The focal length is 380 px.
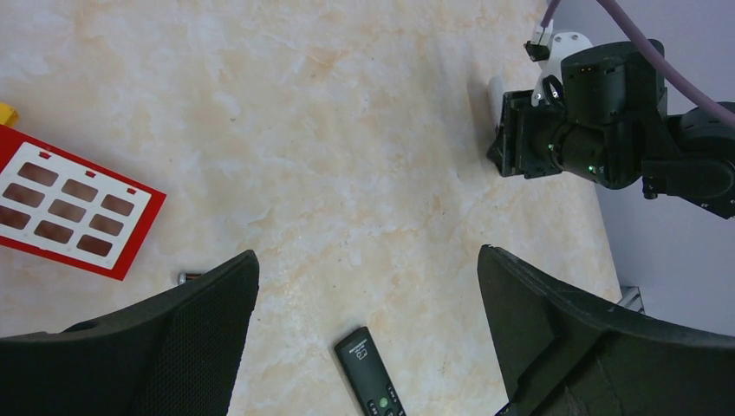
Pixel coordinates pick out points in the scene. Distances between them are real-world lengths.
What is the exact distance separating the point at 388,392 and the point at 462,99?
38.0cm

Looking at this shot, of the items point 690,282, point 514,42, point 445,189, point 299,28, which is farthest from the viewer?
point 690,282

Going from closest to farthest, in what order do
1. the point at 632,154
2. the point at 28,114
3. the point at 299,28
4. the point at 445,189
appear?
1. the point at 28,114
2. the point at 632,154
3. the point at 299,28
4. the point at 445,189

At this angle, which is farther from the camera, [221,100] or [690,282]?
[690,282]

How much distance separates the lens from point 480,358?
18.36 inches

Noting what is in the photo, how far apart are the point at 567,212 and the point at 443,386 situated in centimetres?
38.6

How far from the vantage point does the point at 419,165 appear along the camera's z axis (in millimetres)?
453

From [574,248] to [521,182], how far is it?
0.561 ft

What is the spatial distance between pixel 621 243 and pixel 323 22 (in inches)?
28.22

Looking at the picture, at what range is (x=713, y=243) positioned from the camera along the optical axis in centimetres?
64.1

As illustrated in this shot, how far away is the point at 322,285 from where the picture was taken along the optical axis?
0.357 meters

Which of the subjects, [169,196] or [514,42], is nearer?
[169,196]

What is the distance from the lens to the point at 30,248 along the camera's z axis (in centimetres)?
21.7

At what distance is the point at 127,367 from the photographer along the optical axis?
70 mm

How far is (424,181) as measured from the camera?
1.488 feet

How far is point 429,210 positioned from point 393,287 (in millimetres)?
106

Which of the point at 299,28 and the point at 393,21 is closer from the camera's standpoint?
the point at 299,28

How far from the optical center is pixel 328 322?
1.164 feet

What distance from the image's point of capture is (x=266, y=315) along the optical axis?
32.2 centimetres

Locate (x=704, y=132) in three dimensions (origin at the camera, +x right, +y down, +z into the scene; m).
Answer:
(0.245, -0.056, 0.274)

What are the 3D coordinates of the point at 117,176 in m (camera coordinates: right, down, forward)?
(-0.170, -0.021, 0.245)

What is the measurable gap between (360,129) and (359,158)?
0.033 meters

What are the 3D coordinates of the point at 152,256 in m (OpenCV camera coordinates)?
(-0.167, 0.036, 0.279)
